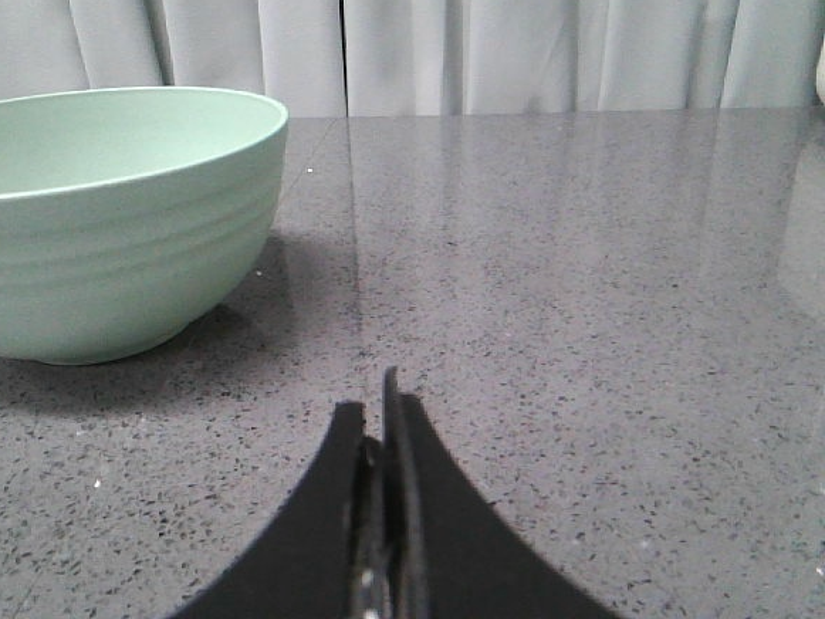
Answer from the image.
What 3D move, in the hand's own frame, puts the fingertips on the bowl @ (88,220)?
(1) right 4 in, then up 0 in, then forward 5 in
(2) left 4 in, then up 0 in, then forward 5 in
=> (2)
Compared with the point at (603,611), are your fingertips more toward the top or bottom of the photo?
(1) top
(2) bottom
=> (1)
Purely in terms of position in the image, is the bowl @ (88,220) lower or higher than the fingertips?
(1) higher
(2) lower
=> (1)
